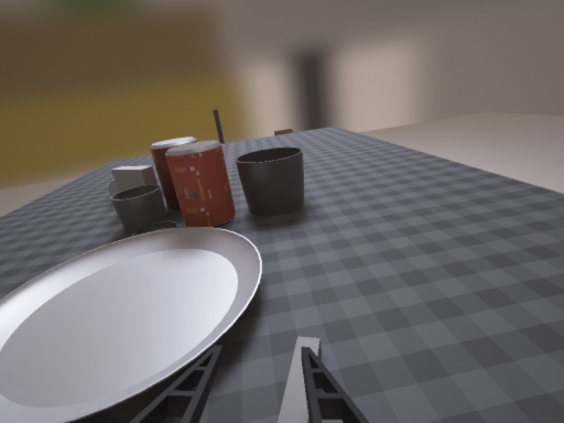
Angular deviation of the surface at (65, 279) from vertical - 62°
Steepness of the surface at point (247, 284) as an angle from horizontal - 30°
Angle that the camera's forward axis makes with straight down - 68°
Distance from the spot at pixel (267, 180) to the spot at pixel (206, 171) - 79 millimetres
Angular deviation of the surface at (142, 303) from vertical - 90°
